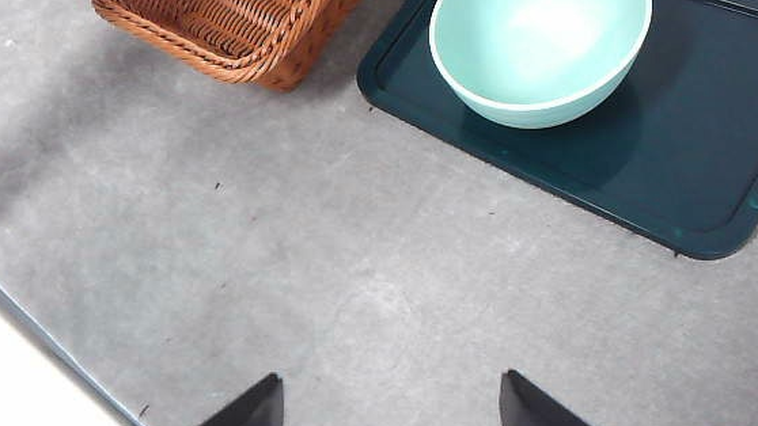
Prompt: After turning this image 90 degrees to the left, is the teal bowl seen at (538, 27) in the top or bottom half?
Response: top

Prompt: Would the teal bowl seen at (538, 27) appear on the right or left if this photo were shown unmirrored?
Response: right

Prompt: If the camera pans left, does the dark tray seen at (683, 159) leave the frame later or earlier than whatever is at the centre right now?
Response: earlier

